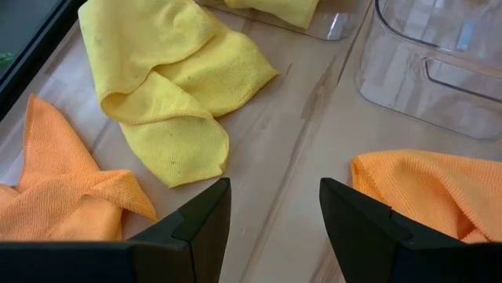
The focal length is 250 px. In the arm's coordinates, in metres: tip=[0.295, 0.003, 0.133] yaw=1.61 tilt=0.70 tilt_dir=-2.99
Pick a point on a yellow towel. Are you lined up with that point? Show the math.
Yellow towel: at (180, 69)
Where the gripper would land if lowered vertically: (278, 213)
Error right in the image ~ -0.107 m
Error up in the image ~ 0.160 m
Image right, in the arm's axes = (cos(yaw), sin(yaw)) = (cos(1.61), sin(1.61)) = (-0.039, 0.999)
Image up, in the arm's axes = (-sin(yaw), cos(yaw)) = (-0.999, -0.039)
Move = error right * image right + error up * image up = -0.107 * (-0.039, 0.999) + 0.160 * (-0.999, -0.039) = (-0.156, -0.113) m
Target = tip + move = (0.295, 0.003) + (-0.156, -0.113) = (0.139, -0.110) m
Length of the move = sqrt((-0.156)**2 + (-0.113)**2) = 0.193 m
Lined up (within 0.02 m)? 0.193 >= 0.02, so no
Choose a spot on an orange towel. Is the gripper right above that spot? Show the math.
Orange towel: at (70, 197)
Where the gripper would land if lowered vertically: (278, 213)
Error right in the image ~ -0.202 m
Error up in the image ~ 0.015 m
Image right, in the arm's axes = (cos(yaw), sin(yaw)) = (cos(1.61), sin(1.61)) = (-0.039, 0.999)
Image up, in the arm's axes = (-sin(yaw), cos(yaw)) = (-0.999, -0.039)
Move = error right * image right + error up * image up = -0.202 * (-0.039, 0.999) + 0.015 * (-0.999, -0.039) = (-0.007, -0.202) m
Target = tip + move = (0.295, 0.003) + (-0.007, -0.202) = (0.288, -0.199) m
Length of the move = sqrt((-0.007)**2 + (-0.202)**2) = 0.202 m
Lined up (within 0.02 m)? 0.202 >= 0.02, so no
